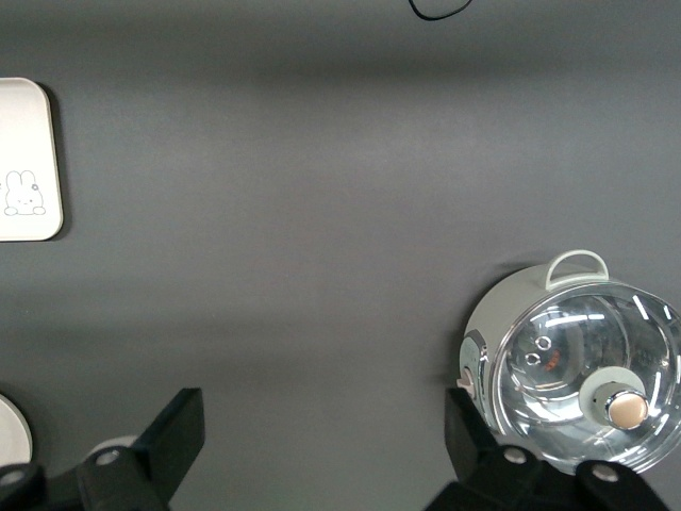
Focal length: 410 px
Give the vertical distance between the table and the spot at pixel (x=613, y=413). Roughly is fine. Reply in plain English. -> It's 17 cm up.
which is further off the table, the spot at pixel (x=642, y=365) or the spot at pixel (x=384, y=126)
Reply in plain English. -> It's the spot at pixel (x=642, y=365).
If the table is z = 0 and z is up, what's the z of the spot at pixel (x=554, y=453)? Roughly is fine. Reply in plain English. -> Its height is 12 cm.
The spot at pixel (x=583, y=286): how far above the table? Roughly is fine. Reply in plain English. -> Its height is 12 cm.
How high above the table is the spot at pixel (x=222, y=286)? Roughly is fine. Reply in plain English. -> It's 0 cm up.
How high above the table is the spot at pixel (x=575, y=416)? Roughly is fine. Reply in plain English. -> It's 12 cm up.
